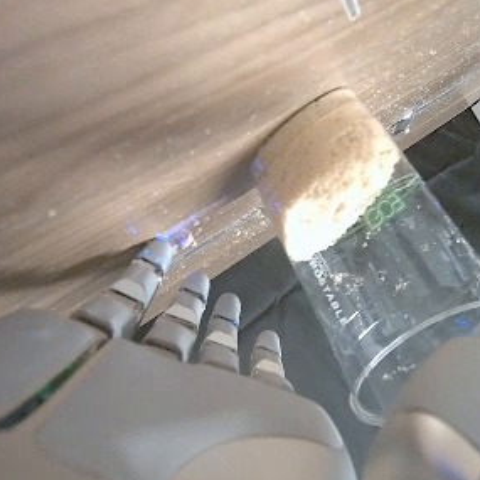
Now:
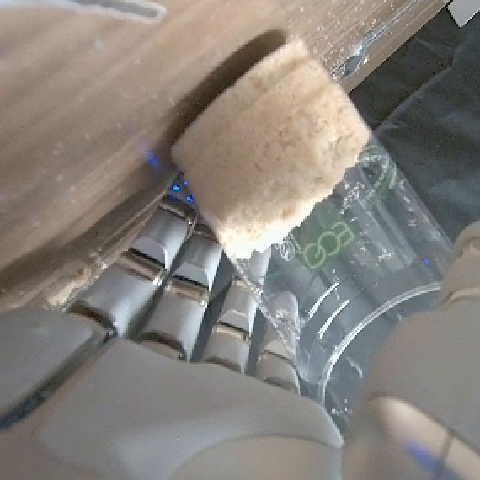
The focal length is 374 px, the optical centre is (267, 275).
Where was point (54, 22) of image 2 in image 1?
[330, 4]
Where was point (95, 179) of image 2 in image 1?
[257, 138]
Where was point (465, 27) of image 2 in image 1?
out of view
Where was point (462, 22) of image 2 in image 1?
out of view
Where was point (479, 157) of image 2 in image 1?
out of view
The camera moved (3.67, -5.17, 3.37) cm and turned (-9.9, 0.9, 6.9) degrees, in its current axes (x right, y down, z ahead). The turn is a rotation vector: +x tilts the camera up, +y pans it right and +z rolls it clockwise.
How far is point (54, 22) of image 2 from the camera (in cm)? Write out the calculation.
In image 1: (330, 4)
Lens distortion: small, but non-square pixels can throw off triangulation
Depth: about 5.4 cm
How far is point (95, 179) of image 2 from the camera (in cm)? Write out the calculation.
In image 1: (257, 138)
Lens distortion: small, but non-square pixels can throw off triangulation
Depth: about 11.1 cm
